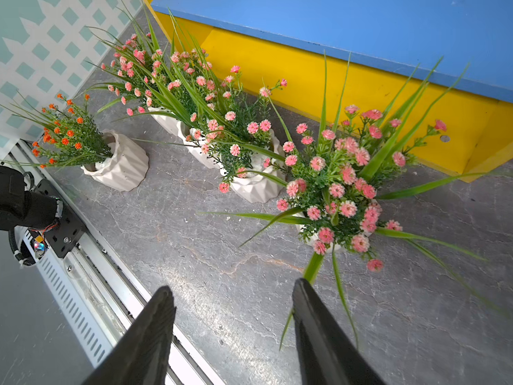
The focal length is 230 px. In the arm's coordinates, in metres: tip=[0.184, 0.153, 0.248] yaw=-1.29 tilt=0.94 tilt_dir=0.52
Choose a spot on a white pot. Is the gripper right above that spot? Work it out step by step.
White pot: at (120, 171)
Going straight down, the gripper lands at: (285, 294)
Gap right in the image ≈ -0.259 m
Gap up in the image ≈ 0.177 m
Image right, in the arm's axes = (cos(yaw), sin(yaw)) = (cos(-1.29), sin(-1.29)) = (0.277, -0.961)
Image up, in the arm's axes = (-sin(yaw), cos(yaw)) = (0.961, 0.277)
Move = gap right × image right + gap up × image up = -0.259 × (0.277, -0.961) + 0.177 × (0.961, 0.277) = (0.098, 0.298) m
Goal = tip + move = (0.184, 0.153) + (0.098, 0.298) = (0.282, 0.451) m
Length of the move = √(0.098² + 0.298²) = 0.314 m
Lined up (within 0.02 m)? 0.314 ≥ 0.02, so no
